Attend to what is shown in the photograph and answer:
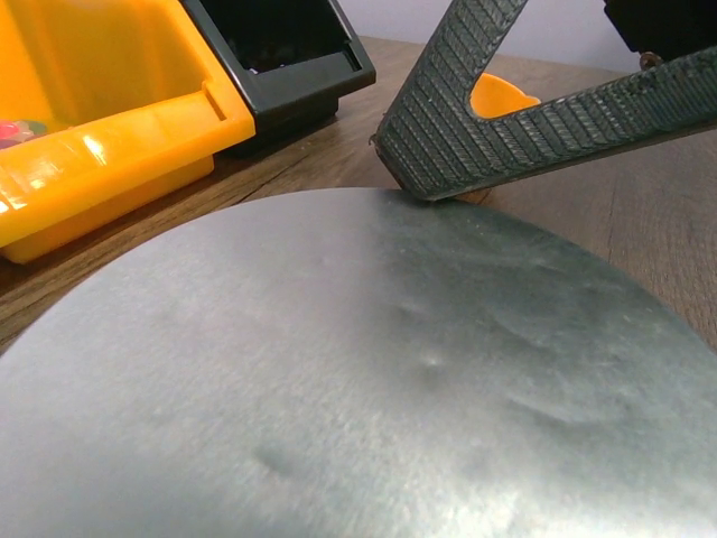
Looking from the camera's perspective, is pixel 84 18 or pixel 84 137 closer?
pixel 84 137

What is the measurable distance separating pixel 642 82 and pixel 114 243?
0.18 m

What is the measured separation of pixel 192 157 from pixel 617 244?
19.2cm

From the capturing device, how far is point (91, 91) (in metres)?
0.25

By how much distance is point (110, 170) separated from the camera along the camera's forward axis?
0.17 m

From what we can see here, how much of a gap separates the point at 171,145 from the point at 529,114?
161mm

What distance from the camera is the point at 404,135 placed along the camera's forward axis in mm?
75

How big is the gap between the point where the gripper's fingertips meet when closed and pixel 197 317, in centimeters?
6.1

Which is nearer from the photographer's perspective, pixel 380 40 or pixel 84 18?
pixel 84 18

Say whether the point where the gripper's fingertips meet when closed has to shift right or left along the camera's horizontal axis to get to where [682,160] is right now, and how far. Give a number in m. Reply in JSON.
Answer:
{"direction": "right", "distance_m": 0.195}

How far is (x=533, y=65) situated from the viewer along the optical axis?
1.456ft

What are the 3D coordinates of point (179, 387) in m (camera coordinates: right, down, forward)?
(-0.016, 0.010, 0.039)

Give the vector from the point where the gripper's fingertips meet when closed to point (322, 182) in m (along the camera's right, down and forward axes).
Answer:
(-0.022, -0.082, 0.133)

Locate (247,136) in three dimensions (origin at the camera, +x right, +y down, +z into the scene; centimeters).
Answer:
(-5.6, -6.6, 21.1)

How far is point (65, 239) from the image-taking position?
0.561ft

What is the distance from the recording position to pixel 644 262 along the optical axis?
0.18m

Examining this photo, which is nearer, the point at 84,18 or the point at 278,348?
the point at 278,348

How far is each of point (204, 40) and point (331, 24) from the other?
11.0 cm

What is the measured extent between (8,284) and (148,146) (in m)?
0.07

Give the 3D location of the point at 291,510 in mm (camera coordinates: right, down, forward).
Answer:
(-5, 18, 32)

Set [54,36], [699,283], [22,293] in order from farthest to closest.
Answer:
[54,36] > [699,283] > [22,293]

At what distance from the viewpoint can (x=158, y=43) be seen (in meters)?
0.20

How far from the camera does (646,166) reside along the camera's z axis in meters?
0.26

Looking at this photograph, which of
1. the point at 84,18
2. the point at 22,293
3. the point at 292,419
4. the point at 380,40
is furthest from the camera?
the point at 380,40

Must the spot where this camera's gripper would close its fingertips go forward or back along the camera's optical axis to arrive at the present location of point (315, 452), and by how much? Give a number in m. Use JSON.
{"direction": "back", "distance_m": 0.060}

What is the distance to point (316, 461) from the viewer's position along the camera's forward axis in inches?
1.36

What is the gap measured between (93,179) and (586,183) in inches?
9.25
